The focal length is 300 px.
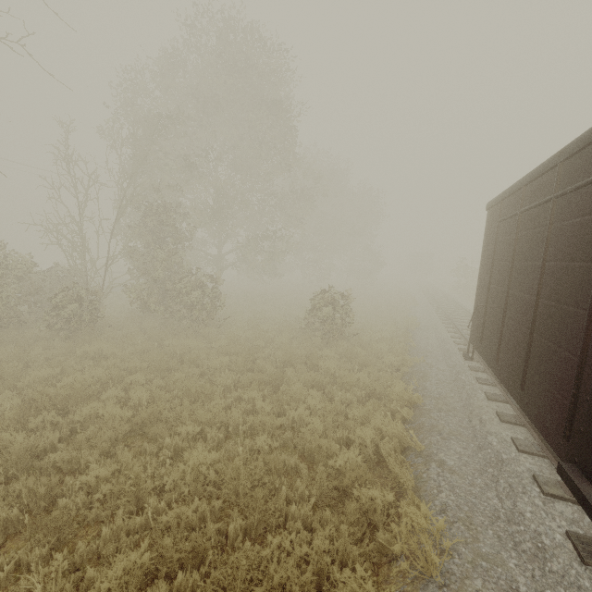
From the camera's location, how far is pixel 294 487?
15.6 feet

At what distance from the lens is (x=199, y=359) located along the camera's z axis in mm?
9883

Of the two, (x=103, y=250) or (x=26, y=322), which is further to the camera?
(x=103, y=250)

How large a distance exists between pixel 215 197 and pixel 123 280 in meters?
17.8

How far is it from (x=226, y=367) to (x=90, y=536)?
543cm

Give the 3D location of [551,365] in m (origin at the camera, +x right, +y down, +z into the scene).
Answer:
(3.18, 0.87, 3.68)

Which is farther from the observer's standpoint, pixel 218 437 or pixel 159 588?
pixel 218 437

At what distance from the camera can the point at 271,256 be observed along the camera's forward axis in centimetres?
2066

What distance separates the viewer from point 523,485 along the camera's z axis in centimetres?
443

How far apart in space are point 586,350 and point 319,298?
9912mm

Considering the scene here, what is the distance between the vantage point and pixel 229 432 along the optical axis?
20.4 feet

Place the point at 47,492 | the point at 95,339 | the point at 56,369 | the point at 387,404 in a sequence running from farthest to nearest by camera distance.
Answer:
the point at 95,339 > the point at 56,369 > the point at 387,404 > the point at 47,492

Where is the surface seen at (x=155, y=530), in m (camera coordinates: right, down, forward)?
(-1.95, 3.26, 4.12)

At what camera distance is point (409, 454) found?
5566 mm

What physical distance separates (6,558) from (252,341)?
8.67m

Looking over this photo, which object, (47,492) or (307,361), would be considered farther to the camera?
(307,361)

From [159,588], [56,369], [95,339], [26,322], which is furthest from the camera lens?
[26,322]

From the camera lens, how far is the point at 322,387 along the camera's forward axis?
8.41 meters

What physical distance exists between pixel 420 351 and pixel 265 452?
26.1ft

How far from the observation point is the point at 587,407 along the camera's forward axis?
292cm

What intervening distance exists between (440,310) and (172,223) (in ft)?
57.7

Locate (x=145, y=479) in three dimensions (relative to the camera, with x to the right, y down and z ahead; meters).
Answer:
(-2.27, 2.78, 4.48)

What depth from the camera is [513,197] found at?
227 inches
